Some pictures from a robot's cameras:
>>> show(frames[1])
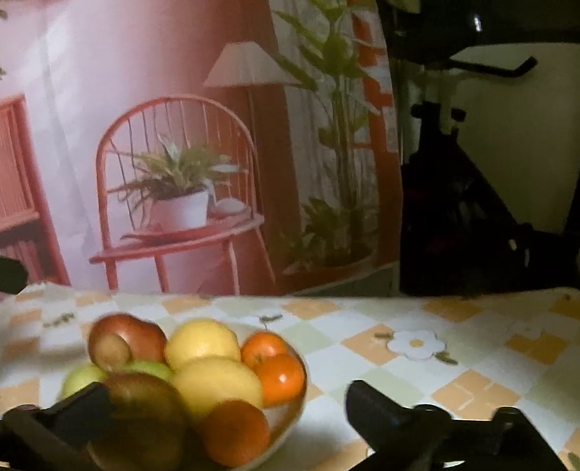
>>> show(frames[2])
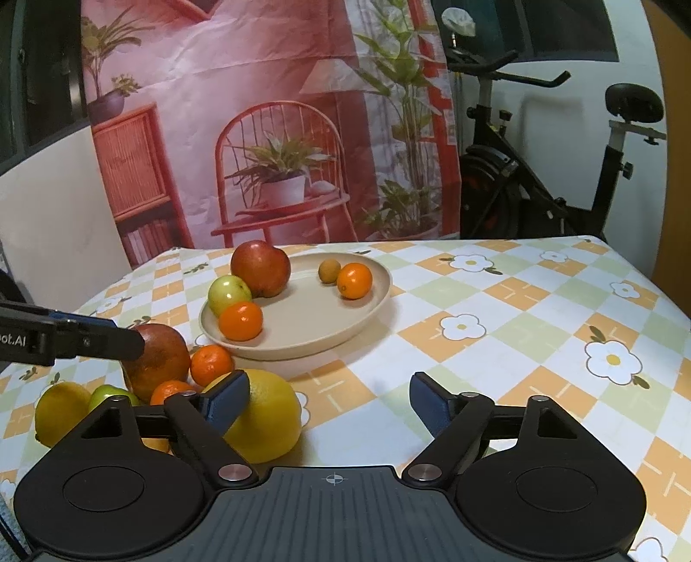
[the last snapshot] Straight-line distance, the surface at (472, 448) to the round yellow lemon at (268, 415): 0.119 metres.
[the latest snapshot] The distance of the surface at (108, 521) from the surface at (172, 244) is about 0.974 metres.
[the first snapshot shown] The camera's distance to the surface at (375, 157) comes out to 1.189 metres.
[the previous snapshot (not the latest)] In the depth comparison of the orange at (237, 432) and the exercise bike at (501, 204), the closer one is the orange.
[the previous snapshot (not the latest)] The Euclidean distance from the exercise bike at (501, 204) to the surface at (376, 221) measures 0.417 metres.
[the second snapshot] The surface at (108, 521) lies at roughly 0.036 metres from the camera.
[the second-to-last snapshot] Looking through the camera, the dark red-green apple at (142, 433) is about 0.159 metres away.
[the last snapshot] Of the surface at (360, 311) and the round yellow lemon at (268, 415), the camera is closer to the round yellow lemon at (268, 415).
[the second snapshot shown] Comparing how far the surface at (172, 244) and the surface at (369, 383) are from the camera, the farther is the surface at (172, 244).
